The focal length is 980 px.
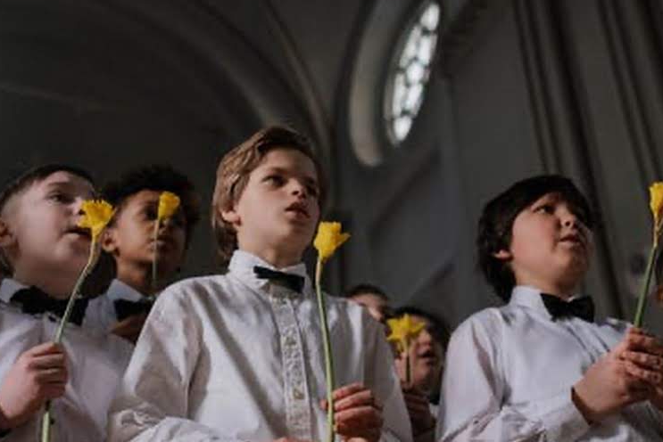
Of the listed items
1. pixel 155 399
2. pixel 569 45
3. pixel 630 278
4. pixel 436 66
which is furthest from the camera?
pixel 436 66

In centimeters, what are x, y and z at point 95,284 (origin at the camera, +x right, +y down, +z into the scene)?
(-78, 21, 319)

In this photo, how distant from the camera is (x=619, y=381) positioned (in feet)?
6.70

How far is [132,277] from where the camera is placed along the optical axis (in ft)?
10.5

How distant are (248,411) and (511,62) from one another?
4.56 m

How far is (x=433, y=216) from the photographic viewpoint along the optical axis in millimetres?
7649

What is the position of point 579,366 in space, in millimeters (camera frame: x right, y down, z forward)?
(592, 348, 2322)

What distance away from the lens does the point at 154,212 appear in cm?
322

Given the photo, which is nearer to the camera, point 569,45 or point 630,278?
point 630,278

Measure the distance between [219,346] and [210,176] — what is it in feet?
28.6

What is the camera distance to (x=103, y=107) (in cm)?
1042

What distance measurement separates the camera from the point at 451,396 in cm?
228

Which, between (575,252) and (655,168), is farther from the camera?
(655,168)

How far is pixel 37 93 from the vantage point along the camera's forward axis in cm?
1029

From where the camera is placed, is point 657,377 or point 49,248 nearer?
point 657,377

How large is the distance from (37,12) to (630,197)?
6.67 metres

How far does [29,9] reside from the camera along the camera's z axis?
9.50 metres

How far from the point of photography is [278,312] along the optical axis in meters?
2.15

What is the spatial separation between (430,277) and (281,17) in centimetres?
326

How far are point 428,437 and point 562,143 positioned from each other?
2.88 meters

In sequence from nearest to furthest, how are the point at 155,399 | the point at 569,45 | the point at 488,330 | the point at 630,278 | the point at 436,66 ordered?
the point at 155,399, the point at 488,330, the point at 630,278, the point at 569,45, the point at 436,66

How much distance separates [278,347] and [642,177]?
328 cm

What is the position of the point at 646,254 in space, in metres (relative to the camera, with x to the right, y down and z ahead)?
(1.51, 0.16, 4.66)
